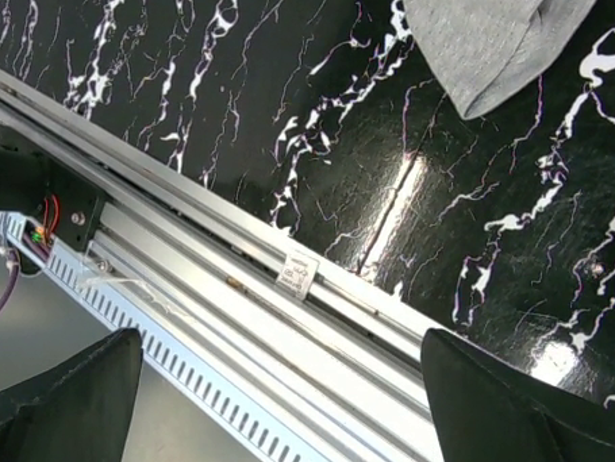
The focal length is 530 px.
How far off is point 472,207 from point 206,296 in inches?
9.05

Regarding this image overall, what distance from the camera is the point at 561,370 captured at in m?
0.31

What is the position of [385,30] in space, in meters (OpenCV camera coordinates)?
(0.054, -0.138, 0.379)

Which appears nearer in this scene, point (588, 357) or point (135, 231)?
point (588, 357)

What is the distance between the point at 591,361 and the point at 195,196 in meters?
0.32

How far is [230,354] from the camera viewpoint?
1.419ft

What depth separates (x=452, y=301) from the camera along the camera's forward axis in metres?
0.35

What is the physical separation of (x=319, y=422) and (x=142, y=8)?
0.40 m

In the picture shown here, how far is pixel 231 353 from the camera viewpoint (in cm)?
43.2

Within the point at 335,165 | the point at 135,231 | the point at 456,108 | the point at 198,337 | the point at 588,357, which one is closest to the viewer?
the point at 588,357

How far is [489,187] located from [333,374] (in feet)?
0.56

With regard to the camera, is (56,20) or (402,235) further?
(56,20)

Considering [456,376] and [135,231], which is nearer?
[456,376]

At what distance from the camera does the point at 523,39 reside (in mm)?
321

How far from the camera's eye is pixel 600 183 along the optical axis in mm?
310

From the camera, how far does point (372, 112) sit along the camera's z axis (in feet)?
1.25

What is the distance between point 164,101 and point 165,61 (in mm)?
36

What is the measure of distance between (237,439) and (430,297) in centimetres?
20.4

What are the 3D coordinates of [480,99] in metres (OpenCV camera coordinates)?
(0.108, -0.082, 0.341)

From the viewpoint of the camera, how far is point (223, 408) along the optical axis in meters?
0.43

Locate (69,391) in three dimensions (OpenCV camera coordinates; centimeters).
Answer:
(-4.5, 3.1, 9.7)

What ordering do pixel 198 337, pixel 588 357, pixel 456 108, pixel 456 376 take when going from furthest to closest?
pixel 198 337 → pixel 456 108 → pixel 588 357 → pixel 456 376

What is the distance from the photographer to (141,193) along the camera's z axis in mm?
499
